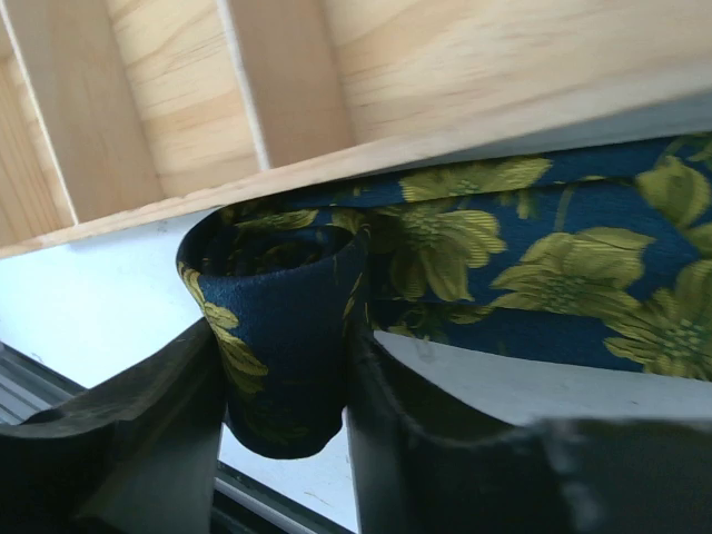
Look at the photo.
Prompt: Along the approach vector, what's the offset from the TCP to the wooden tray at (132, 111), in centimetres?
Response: 11.6

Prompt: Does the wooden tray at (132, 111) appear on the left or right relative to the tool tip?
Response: left

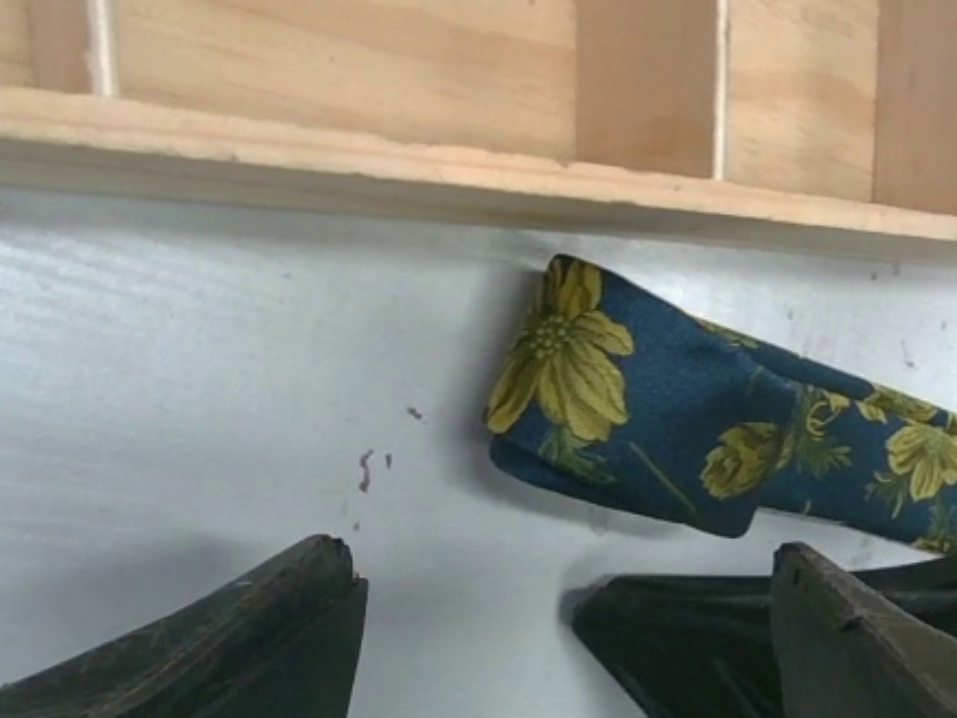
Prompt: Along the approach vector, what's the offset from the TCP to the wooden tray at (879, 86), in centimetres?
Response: 17.7

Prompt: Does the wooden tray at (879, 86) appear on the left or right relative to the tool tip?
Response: right

